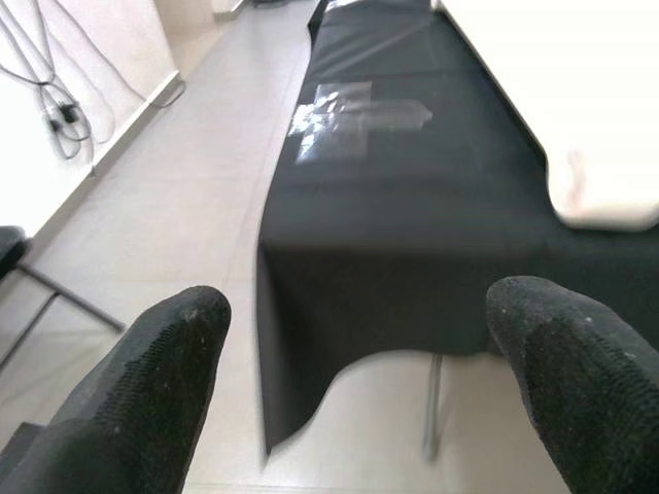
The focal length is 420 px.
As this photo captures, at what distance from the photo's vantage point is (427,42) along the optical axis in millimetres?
506

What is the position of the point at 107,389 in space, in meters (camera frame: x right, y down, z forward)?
(-0.034, 0.022, 0.063)

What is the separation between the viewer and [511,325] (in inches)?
3.48

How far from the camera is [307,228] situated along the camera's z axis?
0.959 ft

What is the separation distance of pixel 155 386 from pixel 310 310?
23.1 centimetres

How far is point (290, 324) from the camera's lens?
306 millimetres

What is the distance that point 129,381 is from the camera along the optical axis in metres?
0.065

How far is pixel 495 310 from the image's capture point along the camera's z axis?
0.096 meters

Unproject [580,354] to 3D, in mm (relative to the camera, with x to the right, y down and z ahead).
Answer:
(41, 18, 70)

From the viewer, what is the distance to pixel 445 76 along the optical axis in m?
0.439

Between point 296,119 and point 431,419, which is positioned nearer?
point 296,119

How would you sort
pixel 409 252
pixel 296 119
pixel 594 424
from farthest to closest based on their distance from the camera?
pixel 296 119, pixel 409 252, pixel 594 424

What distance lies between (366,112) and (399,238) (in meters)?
0.171

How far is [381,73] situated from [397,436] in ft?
2.340

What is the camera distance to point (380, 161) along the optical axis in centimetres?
34.2

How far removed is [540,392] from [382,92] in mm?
395

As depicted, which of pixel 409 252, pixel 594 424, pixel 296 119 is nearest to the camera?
pixel 594 424

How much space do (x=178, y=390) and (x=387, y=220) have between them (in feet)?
0.766

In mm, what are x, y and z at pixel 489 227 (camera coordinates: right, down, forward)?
(104, -13, 278)

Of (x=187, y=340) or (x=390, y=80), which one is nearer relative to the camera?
(x=187, y=340)

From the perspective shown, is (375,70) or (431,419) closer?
(375,70)

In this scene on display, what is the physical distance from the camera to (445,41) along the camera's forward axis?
0.505 meters
